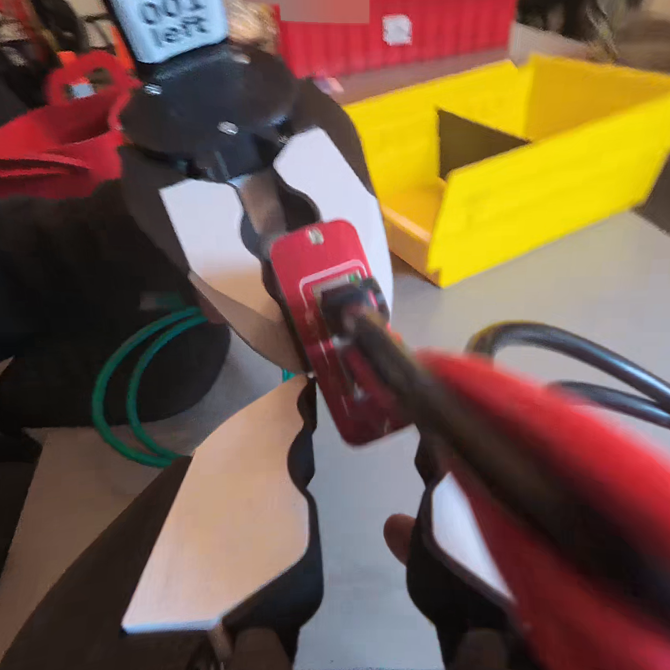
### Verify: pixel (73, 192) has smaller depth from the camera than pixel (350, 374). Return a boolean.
false

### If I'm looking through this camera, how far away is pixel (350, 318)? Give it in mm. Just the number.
108

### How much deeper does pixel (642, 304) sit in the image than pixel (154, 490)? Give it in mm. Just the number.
253

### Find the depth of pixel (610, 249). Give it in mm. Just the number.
404

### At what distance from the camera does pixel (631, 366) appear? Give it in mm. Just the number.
115

